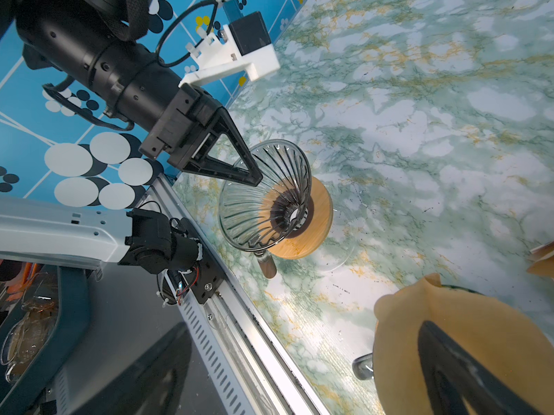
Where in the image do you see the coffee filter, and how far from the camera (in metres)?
(405, 315), 0.142 metres

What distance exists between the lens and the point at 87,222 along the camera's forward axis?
364 mm

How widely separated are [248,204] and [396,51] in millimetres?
404

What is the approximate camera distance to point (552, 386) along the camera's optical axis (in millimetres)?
103

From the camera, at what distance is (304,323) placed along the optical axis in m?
0.350

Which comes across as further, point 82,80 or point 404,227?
point 404,227

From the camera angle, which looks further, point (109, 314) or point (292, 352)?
point (109, 314)

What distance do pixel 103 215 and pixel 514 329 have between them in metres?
0.472

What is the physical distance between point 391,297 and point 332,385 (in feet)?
0.762

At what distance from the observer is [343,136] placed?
0.419 meters

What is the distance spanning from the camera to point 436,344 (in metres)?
0.069

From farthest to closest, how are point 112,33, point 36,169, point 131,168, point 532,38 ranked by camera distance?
point 131,168 → point 36,169 → point 532,38 → point 112,33

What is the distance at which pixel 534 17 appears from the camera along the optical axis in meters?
0.299

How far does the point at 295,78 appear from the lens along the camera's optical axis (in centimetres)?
54.5

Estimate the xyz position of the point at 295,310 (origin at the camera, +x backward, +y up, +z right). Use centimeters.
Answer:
(-36.5, -15.1, 3.3)

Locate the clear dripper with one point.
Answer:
(240, 212)

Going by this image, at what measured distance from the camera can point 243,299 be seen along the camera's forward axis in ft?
1.399

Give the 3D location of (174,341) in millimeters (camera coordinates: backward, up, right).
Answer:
(-96, -49, -39)

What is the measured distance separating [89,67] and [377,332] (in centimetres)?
28.0
